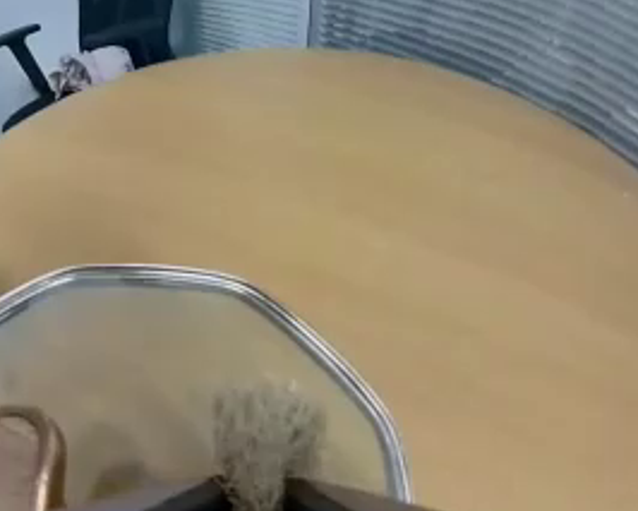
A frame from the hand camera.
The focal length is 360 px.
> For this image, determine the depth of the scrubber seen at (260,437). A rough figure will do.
10 centimetres
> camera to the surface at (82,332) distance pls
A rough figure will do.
19 centimetres
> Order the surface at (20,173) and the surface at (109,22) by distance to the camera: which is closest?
The surface at (20,173)
